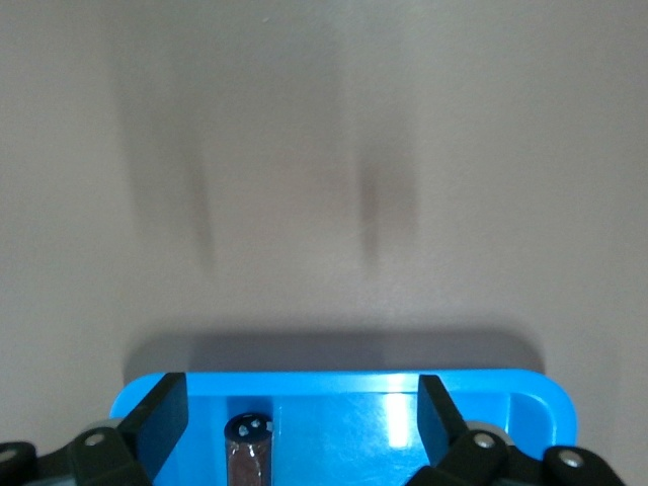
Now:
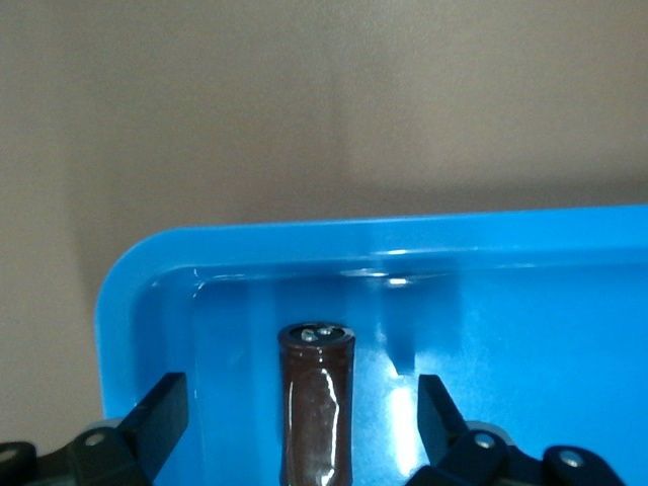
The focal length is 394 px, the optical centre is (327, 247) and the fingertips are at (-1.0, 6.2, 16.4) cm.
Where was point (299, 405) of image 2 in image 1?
[235, 475]
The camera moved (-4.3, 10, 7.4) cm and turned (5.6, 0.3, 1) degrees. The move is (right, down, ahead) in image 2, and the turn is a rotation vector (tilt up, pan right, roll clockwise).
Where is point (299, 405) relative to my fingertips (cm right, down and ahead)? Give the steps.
In image 1: (235, 475)
Lens distortion: small
Without the rotation = (235, 475) rotated by (-5.6, -0.3, -1) degrees = (231, 532)
Disparity in y = 532 - 405 = 127 px
Pixels from centre = 532 - 247 = 285 px
Depth = (focal length * move down - pixels from centre * move ahead) / disparity = (394 * 10 - 285 * 7.4) / 127 = (3940 - 2109) / 127 = 1831 / 127 = 14.4 cm
Right of the camera = (x - centre x) * depth / focal length = (299 - 327) * 14.4 / 394 = -1.0 cm
Down from the camera = (y - centre y) * depth / focal length = (405 - 247) * 14.4 / 394 = 5.8 cm
From the fingertips = (right, down, depth) - fingertips = (-1.0, 5.8, 14.4) - (-1.0, 6.2, 16.4) = (0.0, -0.4, -2.0) cm
Between the fingers? yes
